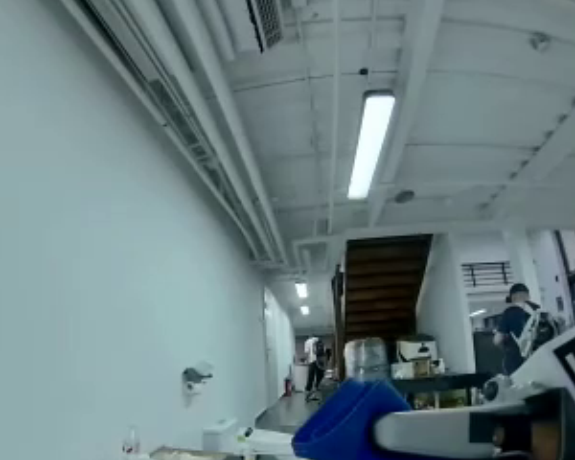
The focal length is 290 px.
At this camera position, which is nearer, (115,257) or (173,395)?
(115,257)

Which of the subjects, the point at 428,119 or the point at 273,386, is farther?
the point at 273,386

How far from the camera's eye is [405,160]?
2944 millimetres

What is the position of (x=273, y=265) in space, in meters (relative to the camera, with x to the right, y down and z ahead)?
(-0.210, 0.515, 4.282)

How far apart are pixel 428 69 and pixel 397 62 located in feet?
0.803

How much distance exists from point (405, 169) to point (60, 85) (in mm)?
2971

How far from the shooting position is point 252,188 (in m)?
2.885

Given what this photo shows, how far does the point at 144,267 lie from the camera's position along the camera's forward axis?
4.803ft

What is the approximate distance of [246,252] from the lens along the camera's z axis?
156.84 inches

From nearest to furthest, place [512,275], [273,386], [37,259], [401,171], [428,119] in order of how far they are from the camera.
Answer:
[37,259]
[428,119]
[401,171]
[512,275]
[273,386]

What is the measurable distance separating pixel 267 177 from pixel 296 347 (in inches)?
121.32

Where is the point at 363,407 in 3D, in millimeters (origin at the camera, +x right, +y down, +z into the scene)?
(54, 115, 167)

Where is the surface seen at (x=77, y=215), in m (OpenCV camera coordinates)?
(-0.843, -0.103, 1.035)

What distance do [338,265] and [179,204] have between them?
3.032 meters

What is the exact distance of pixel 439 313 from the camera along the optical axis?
13.006 feet

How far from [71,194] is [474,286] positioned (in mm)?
4537

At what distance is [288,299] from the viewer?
4839 mm

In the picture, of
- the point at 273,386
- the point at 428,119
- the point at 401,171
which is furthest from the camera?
the point at 273,386

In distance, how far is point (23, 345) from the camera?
2.077ft

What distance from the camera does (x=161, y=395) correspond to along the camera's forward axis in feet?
4.285

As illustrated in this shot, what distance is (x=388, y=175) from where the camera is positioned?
2.812m

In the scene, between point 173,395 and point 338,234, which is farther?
point 338,234

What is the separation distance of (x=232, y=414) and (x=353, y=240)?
2791mm
